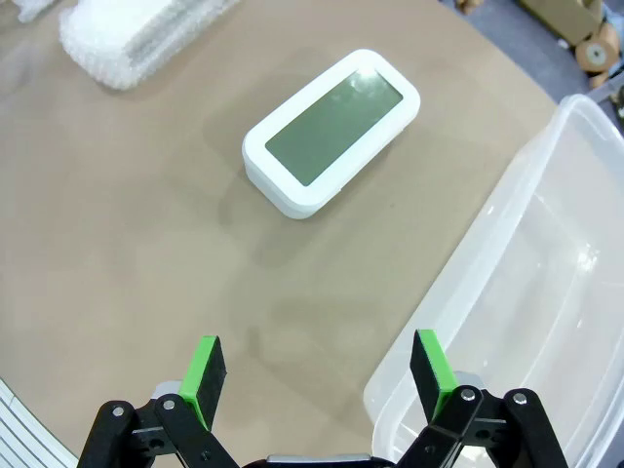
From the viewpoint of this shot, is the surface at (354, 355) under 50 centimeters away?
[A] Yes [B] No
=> A
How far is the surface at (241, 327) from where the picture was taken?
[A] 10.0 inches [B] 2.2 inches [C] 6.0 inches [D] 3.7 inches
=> A
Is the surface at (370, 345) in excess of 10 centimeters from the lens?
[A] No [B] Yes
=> B
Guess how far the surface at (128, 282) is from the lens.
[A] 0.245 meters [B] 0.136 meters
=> A
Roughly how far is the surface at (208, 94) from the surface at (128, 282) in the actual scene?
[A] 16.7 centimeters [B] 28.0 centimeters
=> A
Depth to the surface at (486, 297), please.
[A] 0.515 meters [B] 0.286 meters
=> B
